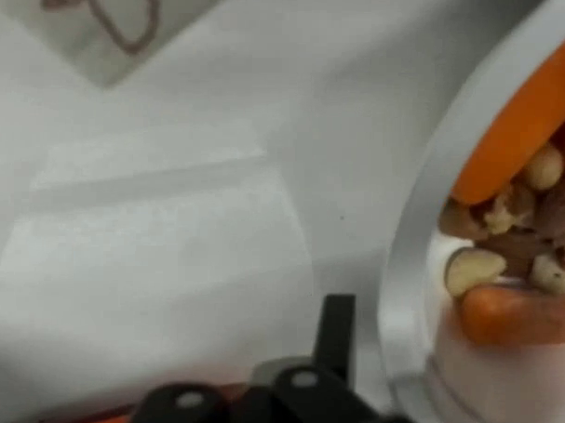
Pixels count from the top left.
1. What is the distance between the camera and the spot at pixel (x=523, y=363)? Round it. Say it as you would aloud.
twenty centimetres
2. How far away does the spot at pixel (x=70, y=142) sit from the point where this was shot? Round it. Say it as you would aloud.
seventeen centimetres
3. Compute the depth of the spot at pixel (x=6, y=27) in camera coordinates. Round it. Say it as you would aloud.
fifteen centimetres
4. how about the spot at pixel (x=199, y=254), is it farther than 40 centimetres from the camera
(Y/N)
N
